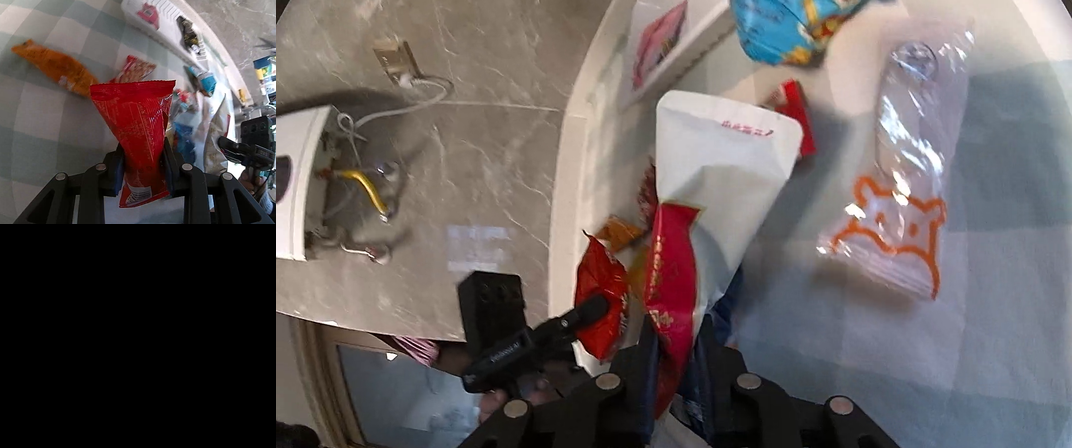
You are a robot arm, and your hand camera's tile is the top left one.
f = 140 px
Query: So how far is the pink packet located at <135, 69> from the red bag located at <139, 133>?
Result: around 4.5 inches
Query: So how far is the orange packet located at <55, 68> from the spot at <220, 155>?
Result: around 9.8 inches
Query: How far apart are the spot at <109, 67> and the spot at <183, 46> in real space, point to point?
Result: around 9.3 inches
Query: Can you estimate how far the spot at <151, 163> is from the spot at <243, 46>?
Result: around 24.7 inches
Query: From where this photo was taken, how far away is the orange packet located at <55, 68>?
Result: around 4.6 inches
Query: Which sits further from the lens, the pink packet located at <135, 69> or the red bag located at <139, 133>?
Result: the pink packet
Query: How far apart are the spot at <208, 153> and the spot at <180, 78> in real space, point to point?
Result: around 6.6 inches
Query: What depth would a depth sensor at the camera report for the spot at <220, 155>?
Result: around 6.9 inches
